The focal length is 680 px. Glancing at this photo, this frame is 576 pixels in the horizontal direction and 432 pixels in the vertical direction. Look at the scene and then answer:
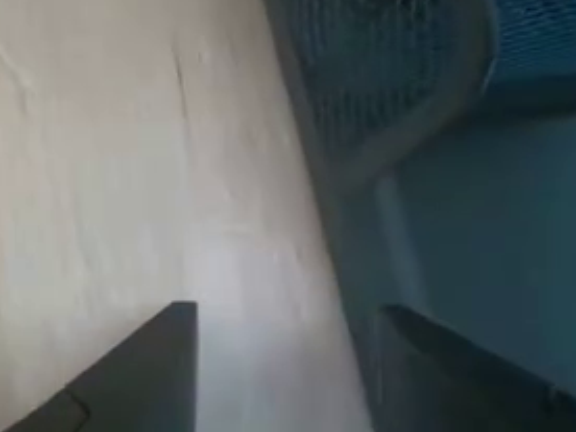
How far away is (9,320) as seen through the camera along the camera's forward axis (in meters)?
0.101

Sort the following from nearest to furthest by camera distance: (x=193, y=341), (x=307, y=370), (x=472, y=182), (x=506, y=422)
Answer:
(x=506, y=422)
(x=193, y=341)
(x=307, y=370)
(x=472, y=182)

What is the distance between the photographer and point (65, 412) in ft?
0.220

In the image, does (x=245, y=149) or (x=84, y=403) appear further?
(x=245, y=149)

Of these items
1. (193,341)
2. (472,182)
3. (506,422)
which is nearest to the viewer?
(506,422)

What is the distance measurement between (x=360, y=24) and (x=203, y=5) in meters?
0.033

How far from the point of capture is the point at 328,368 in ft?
0.391

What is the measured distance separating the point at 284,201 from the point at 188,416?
0.046 m

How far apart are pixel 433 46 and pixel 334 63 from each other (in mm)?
23

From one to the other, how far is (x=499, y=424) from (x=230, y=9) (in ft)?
0.298

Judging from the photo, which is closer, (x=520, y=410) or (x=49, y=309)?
(x=520, y=410)

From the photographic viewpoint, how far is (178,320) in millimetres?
95

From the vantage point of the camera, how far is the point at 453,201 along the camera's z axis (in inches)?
5.38

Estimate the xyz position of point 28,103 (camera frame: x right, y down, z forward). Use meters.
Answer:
(-0.043, -0.019, 0.110)

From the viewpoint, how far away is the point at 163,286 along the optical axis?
111 millimetres

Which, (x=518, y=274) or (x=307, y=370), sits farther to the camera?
(x=518, y=274)

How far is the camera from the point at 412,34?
0.332 ft

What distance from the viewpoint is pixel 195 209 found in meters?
0.116

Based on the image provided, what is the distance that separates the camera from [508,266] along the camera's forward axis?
139 millimetres

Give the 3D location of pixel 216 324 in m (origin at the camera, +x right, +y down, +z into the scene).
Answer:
(-0.012, 0.018, 0.113)

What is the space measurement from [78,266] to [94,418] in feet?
0.147

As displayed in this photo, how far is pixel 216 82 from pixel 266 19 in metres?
0.017

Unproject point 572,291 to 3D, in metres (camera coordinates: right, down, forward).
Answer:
(0.059, 0.016, 0.145)
